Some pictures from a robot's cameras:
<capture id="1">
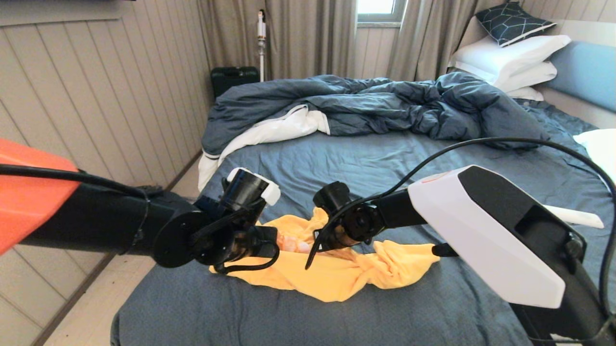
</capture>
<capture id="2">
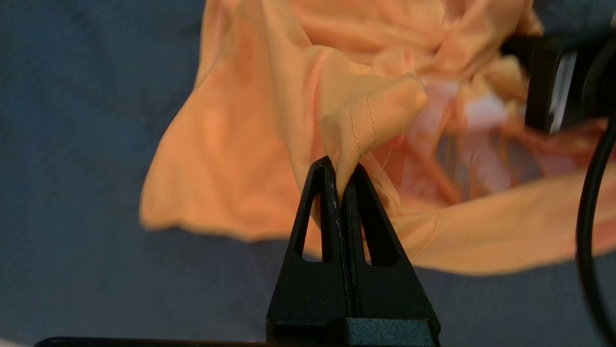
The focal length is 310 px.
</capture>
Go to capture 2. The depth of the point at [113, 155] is 0.215 meters.
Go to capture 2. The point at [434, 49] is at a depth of 0.213 meters.
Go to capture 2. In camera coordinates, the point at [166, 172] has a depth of 0.194 meters.
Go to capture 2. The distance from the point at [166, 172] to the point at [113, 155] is 0.054 meters.
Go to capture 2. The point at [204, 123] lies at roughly 0.203 meters from the camera.
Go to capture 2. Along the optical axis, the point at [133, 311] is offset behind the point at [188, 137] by 0.032 meters.
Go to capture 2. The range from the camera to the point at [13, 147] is 0.212 meters.
